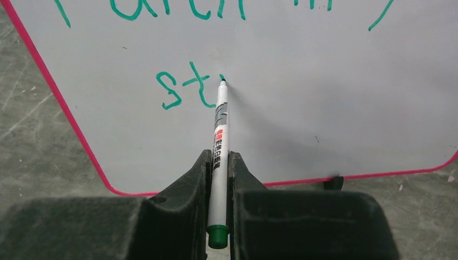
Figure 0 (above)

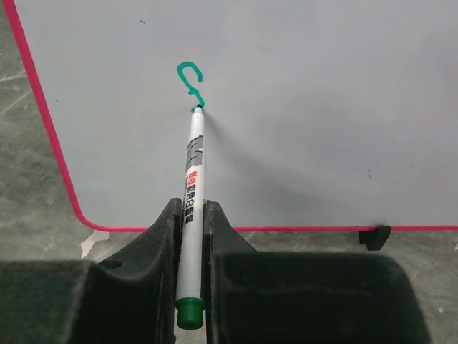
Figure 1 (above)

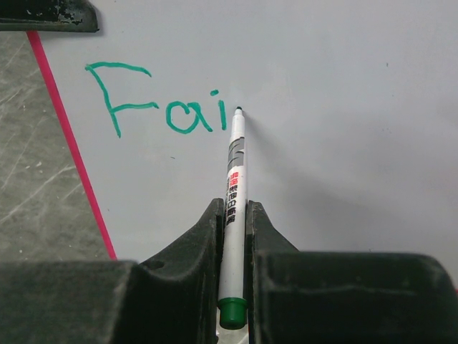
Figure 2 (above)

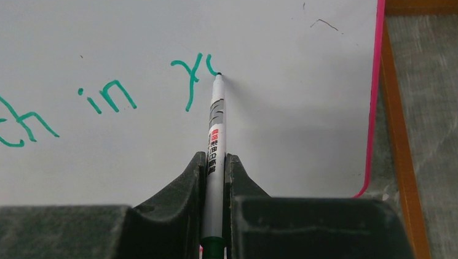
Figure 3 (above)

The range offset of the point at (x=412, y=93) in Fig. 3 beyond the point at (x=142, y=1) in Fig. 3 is 21 centimeters.
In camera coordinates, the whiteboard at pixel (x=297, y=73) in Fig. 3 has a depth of 21 centimeters.
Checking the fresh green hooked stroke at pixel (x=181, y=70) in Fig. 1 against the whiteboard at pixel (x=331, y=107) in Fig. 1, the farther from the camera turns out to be the whiteboard.
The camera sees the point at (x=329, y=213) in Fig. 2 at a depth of 25 centimeters.
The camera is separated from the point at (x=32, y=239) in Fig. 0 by 3 centimeters.
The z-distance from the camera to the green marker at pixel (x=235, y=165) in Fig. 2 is 15 centimeters.
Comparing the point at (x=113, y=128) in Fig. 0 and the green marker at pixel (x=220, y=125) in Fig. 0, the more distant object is the point at (x=113, y=128) in Fig. 0.
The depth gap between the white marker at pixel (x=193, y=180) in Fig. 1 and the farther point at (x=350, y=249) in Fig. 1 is 18 centimeters.
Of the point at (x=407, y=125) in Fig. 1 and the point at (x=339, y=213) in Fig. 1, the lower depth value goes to the point at (x=407, y=125) in Fig. 1.
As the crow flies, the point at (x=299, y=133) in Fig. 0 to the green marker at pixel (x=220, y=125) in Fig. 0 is 12 centimeters.
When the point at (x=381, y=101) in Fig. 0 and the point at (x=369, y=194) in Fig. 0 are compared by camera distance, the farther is the point at (x=369, y=194) in Fig. 0.
